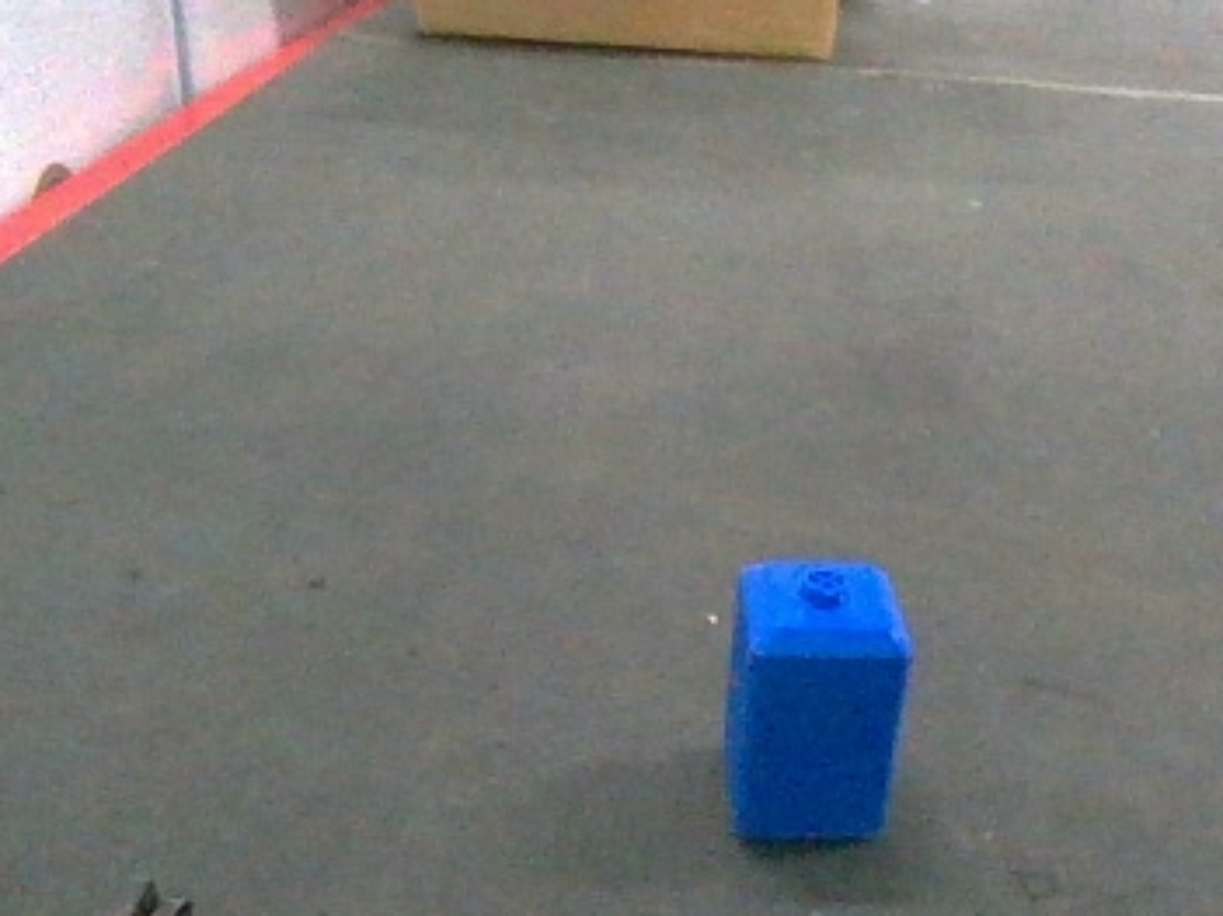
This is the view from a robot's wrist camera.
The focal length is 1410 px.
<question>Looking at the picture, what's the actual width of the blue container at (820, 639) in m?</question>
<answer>0.049</answer>
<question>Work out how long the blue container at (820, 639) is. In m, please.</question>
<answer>0.084</answer>
